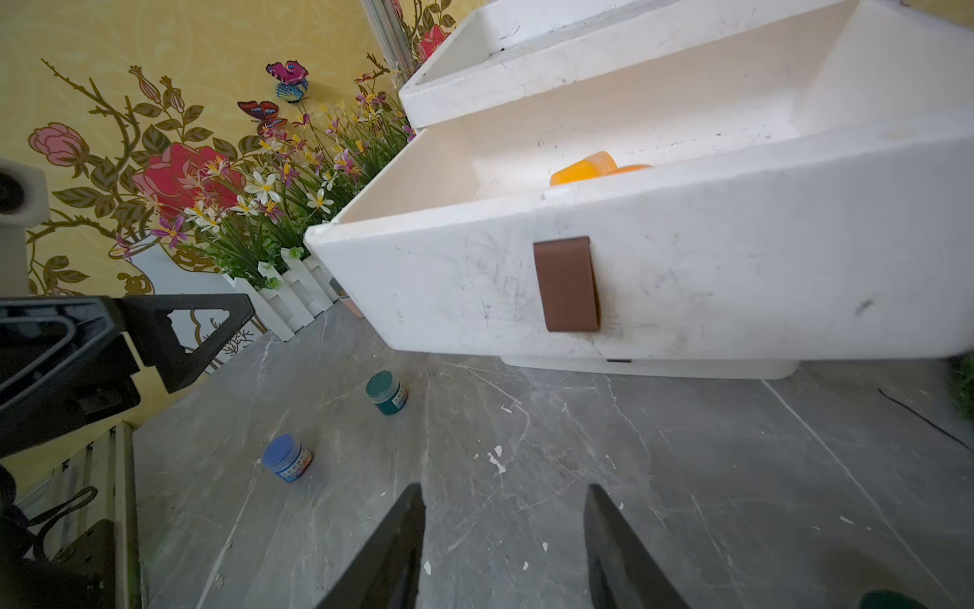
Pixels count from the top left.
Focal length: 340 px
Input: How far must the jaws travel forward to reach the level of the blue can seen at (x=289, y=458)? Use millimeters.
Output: 171 mm
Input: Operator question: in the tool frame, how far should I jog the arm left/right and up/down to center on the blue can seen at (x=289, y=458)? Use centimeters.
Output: Left by 20.3 cm, then down by 18.3 cm
